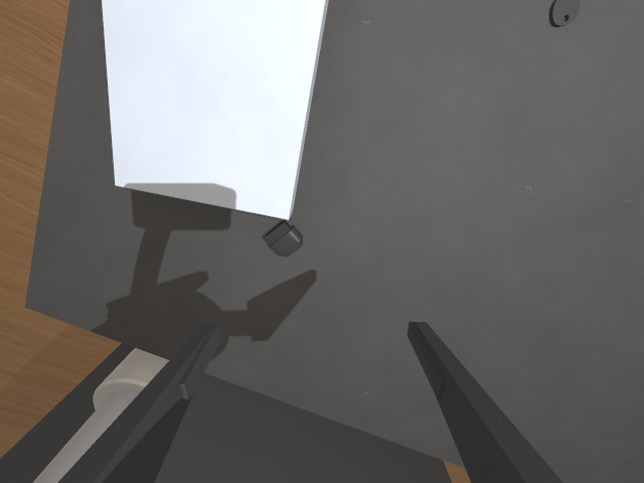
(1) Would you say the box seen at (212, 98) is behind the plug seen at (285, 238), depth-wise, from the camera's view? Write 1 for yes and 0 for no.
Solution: 0
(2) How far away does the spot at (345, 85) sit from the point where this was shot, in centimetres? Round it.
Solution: 20 centimetres
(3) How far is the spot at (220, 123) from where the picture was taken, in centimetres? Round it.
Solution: 17 centimetres
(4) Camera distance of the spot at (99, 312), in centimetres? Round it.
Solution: 27 centimetres
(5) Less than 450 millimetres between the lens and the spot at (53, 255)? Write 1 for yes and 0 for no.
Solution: 1
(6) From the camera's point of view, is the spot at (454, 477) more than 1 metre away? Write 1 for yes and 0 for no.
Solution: 1
